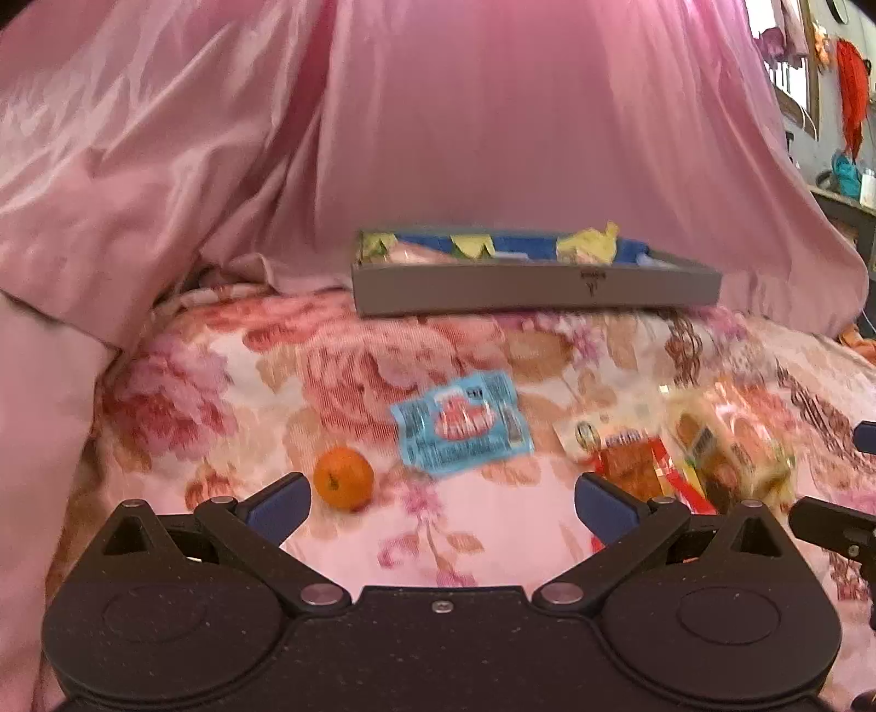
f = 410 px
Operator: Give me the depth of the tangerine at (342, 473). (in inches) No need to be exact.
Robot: Estimated at 9 in.
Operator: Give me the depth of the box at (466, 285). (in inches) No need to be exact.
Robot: Estimated at 11 in.
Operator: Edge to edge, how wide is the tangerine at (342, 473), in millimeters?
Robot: I'd put it at 34 mm.
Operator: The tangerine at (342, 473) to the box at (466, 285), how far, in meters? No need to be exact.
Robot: It's about 0.15 m.
